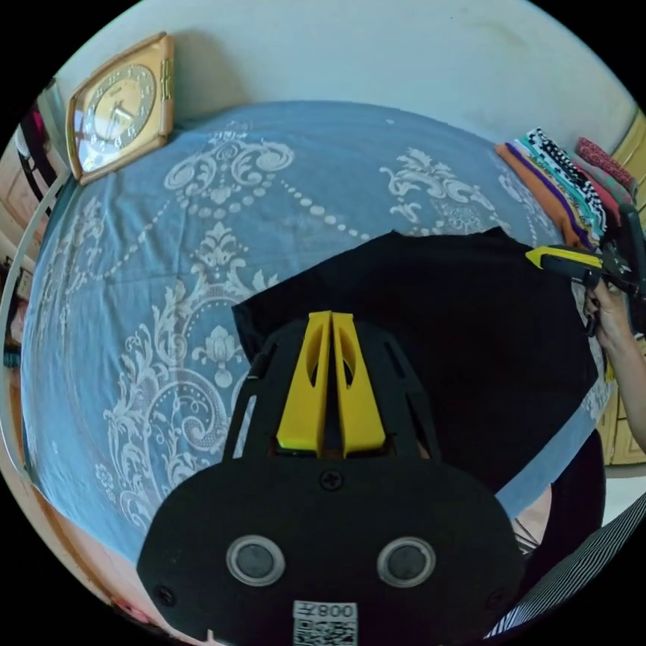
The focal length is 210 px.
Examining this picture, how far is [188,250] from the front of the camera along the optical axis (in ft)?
1.055

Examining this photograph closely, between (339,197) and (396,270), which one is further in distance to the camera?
(339,197)

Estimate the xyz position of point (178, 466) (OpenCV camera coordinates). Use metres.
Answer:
(-0.215, 0.210, 0.221)

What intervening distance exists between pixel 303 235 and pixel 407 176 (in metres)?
0.330

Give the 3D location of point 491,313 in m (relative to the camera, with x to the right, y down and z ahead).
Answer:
(0.304, -0.018, 0.305)

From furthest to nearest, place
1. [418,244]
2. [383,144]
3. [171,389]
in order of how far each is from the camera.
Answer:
[383,144], [418,244], [171,389]

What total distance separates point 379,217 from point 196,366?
0.411 meters

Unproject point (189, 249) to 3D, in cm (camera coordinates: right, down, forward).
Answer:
(-24.2, -13.2, 32.3)

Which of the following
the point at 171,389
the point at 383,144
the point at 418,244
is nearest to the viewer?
the point at 171,389

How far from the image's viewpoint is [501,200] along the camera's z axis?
0.454 metres

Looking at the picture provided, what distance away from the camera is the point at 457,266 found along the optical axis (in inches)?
13.02

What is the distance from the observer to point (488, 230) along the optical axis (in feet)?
1.223

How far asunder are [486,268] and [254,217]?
1.510 ft

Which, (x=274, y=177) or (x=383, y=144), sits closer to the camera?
(x=274, y=177)

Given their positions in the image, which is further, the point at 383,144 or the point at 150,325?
the point at 383,144

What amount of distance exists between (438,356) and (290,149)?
565 millimetres

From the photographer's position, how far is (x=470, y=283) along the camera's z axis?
0.320m

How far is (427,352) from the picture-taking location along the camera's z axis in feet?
0.926

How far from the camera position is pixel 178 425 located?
24.1 centimetres

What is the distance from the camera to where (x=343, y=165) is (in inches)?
16.06

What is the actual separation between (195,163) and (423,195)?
0.585 meters

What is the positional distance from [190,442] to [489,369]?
0.479 metres

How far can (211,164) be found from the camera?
39.4 centimetres
